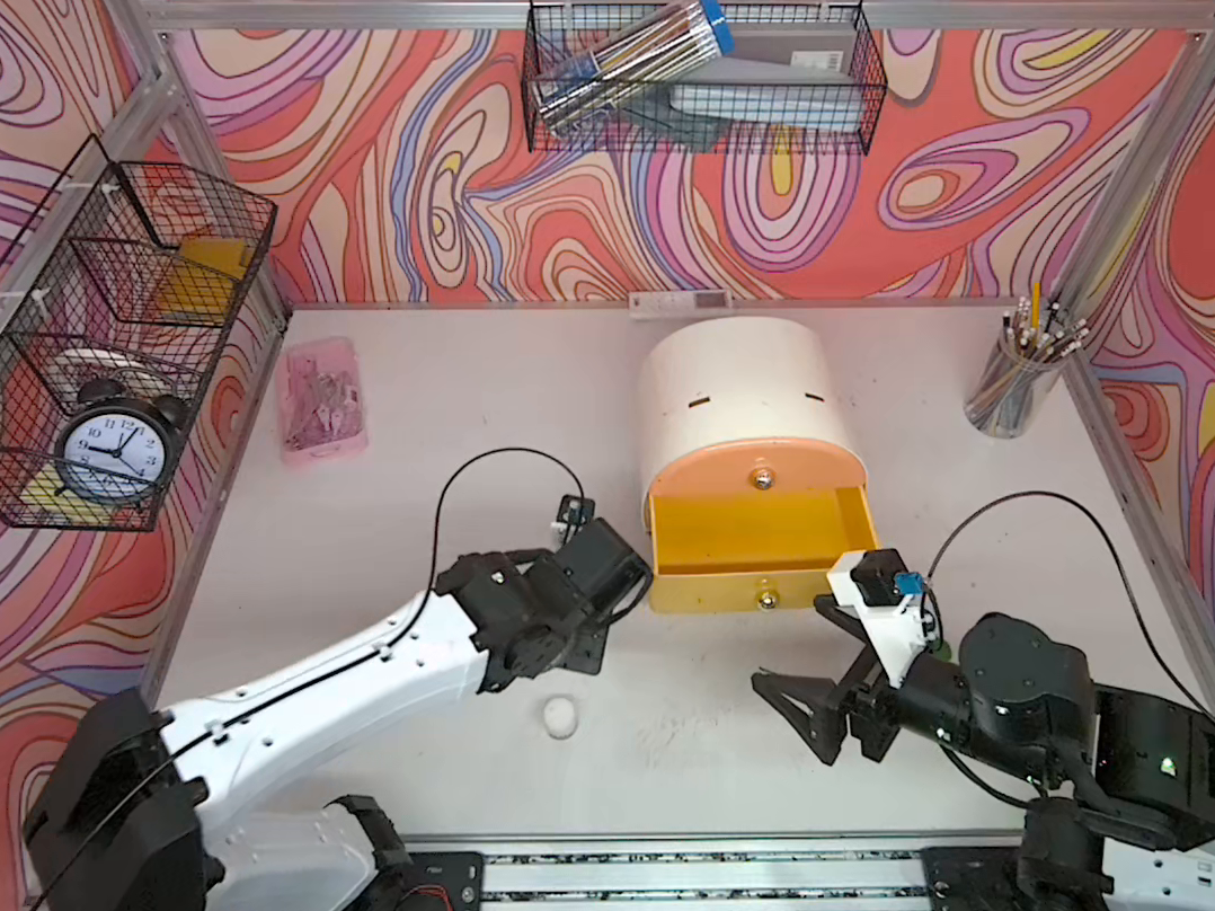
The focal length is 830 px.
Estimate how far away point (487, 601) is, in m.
0.557
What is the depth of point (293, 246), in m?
1.179
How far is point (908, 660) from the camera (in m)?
0.591
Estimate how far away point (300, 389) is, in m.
1.116
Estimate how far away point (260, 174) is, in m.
1.087
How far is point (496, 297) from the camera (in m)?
1.254
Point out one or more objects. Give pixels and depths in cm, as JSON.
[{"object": "yellow object in basket", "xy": [201, 282], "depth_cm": 79.6}, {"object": "clear cup of brushes", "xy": [1017, 379], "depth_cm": 100.4}, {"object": "tube of pencils blue cap", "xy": [603, 76], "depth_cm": 81.0}, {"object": "pink plastic tray", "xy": [324, 419], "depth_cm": 107.3}, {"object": "small white display device", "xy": [640, 306], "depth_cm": 121.4}, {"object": "white box in basket", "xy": [770, 76], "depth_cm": 90.1}]
